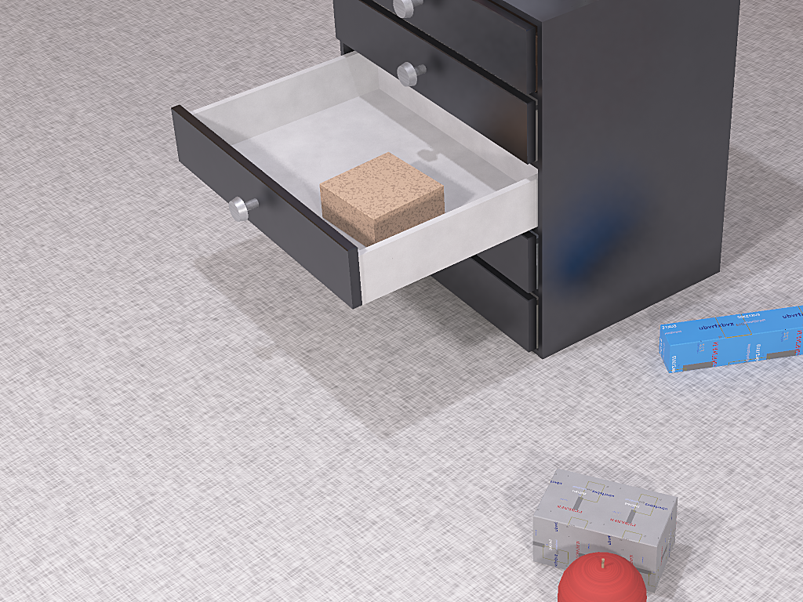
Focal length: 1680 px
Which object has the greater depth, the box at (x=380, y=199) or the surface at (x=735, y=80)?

The surface at (x=735, y=80)

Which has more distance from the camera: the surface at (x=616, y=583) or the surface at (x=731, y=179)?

The surface at (x=731, y=179)

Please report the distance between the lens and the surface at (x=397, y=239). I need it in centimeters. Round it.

Approx. 171 cm

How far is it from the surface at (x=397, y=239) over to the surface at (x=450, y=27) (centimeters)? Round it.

Approx. 25 cm

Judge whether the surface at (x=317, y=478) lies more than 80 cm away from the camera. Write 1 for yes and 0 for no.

1

